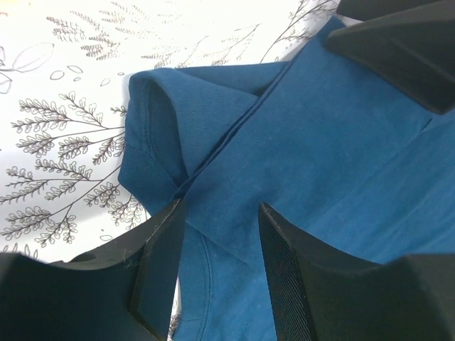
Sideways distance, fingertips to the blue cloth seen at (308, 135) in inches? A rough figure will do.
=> 2 inches right.
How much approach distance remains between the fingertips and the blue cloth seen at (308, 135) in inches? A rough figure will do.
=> The blue cloth seen at (308, 135): 2 inches.
